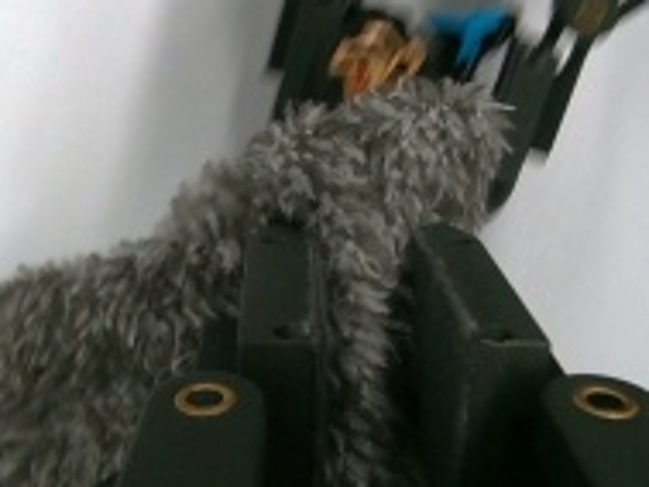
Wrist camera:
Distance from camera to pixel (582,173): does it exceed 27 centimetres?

Nope.

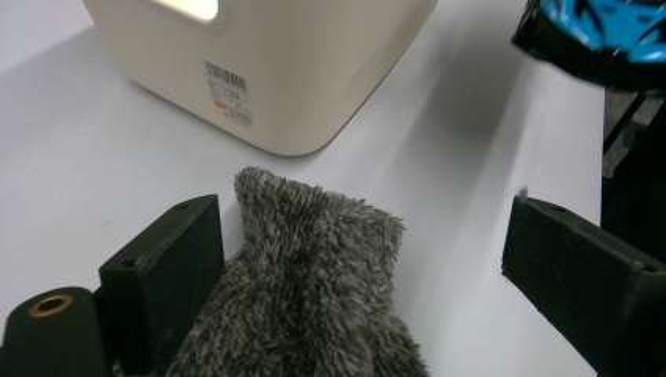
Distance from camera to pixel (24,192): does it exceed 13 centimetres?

Yep.

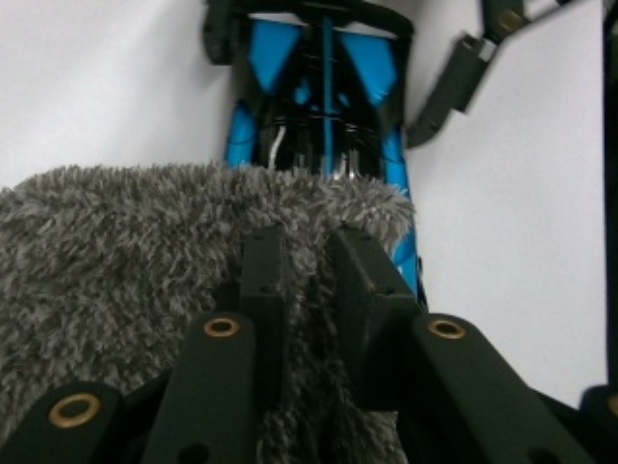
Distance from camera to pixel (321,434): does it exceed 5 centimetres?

Yep.

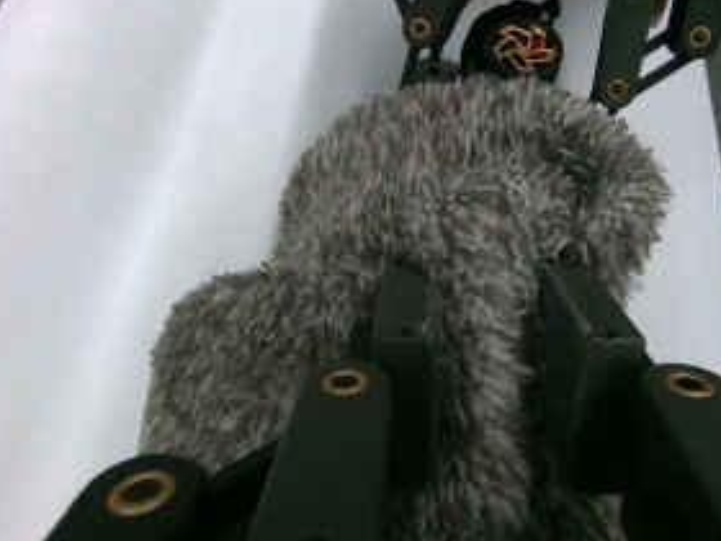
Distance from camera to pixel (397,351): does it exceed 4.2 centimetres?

Yep.

